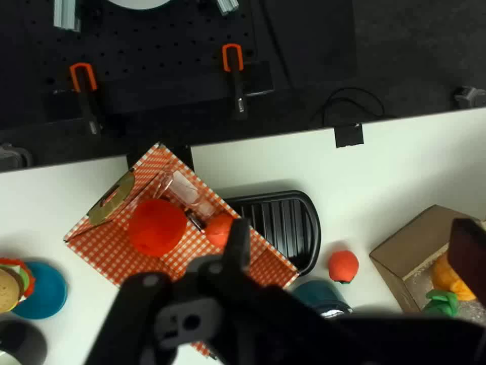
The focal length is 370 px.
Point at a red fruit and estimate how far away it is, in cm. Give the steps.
Position in the image: (159, 221)
Endpoints: (143, 253), (169, 201)
Apparent size = sqrt((169 - 143)**2 + (253 - 201)**2) = 58 px
Physical size ~ 7.8 cm
Distance from the camera = focal length * physical size / apparent size = 370 * 7.8 / 58 = 49.8 cm
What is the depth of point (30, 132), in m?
1.282
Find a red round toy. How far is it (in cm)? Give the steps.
Position in the image: (343, 261)
Endpoints: (343, 250), (343, 283)
Apparent size = 283 - 250 = 33 px
Physical size ~ 5.4 cm
Distance from the camera = focal length * physical size / apparent size = 370 * 5.4 / 33 = 60.5 cm
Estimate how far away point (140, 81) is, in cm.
54.5
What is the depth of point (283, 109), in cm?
138.8
